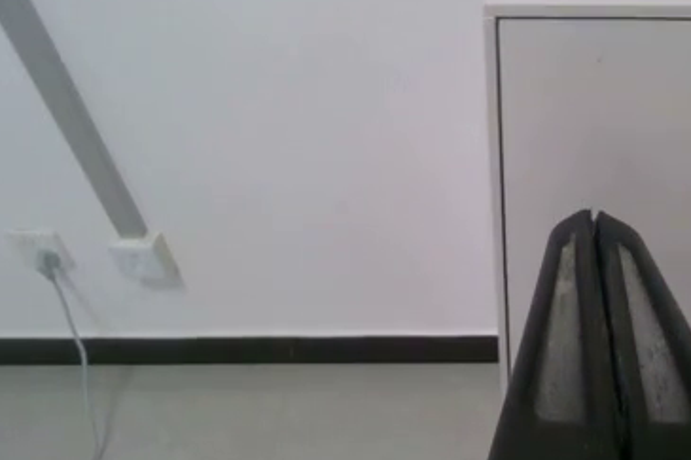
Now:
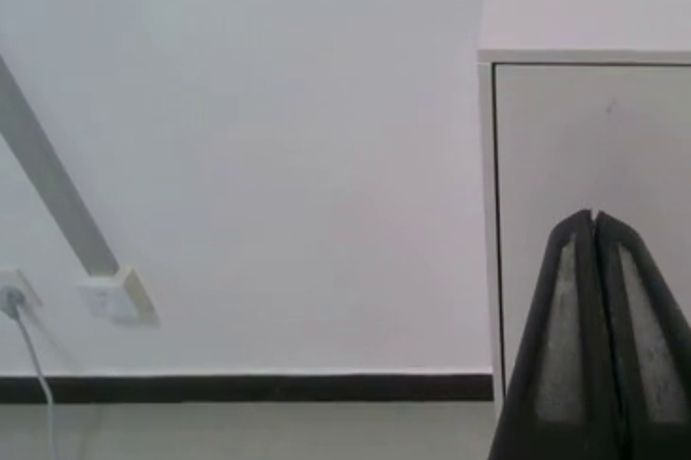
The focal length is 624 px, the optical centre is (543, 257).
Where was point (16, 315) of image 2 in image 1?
[52, 277]
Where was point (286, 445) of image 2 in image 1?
[304, 402]
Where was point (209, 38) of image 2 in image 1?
[236, 11]
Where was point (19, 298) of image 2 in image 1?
[55, 260]
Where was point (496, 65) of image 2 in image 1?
[500, 19]
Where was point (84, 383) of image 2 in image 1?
[115, 344]
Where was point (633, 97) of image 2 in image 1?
[620, 49]
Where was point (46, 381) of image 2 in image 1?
[81, 342]
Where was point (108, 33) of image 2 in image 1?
[145, 7]
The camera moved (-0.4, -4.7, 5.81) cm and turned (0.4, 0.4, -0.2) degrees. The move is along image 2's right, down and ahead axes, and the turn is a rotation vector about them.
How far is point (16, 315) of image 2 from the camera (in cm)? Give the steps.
In image 1: (52, 277)
Lens distortion: too large to triangulate
Depth ~ 87.7 cm
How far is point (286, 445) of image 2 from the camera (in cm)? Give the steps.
In image 1: (304, 402)
Lens distortion: small
With the camera's turn undone = (304, 402) rotated by (-0.4, -0.4, 0.2) degrees = (298, 406)
Parallax in y = 406 - 445 = -39 px
Pixels from centre = 406 - 257 = 149 px
Depth = (focal length * move down - pixels from centre * move ahead) / parallax = (624 * (-4.7) - 149 * 5.81) / (-39) = (-2932.8 - 865.69) / (-39) = -3798.49 / (-39) = 97.4 cm
